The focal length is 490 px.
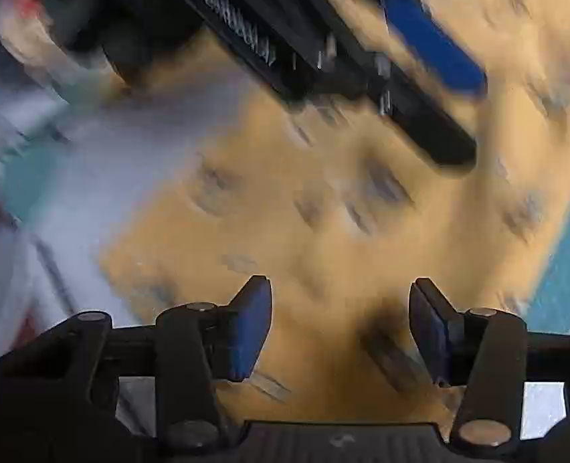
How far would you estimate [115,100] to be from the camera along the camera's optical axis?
432mm

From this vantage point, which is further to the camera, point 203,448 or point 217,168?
point 217,168

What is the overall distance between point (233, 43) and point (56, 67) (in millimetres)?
543

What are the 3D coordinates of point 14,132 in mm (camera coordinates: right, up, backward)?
(-320, 105, -512)

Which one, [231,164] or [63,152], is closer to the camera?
[231,164]

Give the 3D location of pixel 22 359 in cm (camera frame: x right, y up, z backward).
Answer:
(-4.6, -2.3, -7.5)

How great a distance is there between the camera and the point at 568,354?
0.078m

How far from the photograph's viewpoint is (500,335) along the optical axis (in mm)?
85

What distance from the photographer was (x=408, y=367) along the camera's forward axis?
0.564ft

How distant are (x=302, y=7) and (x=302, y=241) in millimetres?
116

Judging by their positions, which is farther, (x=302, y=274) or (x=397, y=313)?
(x=302, y=274)

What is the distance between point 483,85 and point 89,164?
1.021ft

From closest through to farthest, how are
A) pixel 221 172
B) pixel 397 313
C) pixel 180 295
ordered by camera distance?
pixel 397 313 → pixel 180 295 → pixel 221 172

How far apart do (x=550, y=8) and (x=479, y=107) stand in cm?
8.4

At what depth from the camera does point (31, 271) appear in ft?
1.129

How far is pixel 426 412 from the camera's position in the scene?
0.522 feet

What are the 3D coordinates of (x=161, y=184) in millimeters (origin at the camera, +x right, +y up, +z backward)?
(-80, 29, -315)

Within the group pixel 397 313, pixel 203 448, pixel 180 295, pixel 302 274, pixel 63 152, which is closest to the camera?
pixel 203 448

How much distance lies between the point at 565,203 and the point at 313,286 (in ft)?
0.364

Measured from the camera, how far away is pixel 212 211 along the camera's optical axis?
0.272 metres

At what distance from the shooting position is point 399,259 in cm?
19.9

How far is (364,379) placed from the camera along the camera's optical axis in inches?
7.02

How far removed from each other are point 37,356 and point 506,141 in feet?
0.634
